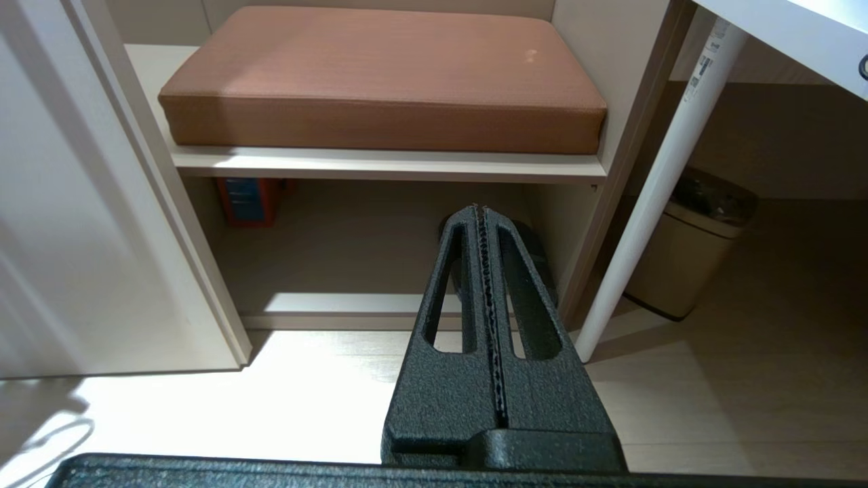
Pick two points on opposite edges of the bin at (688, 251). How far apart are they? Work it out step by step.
Physical size ≈ 32.4 cm
Edges: (658, 313), (724, 180)
Size in the image = sqrt((724 - 658)^2 + (313 - 180)^2) = 148 px
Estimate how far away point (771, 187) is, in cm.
136.1
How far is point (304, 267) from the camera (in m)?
0.991
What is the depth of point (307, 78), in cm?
67.9
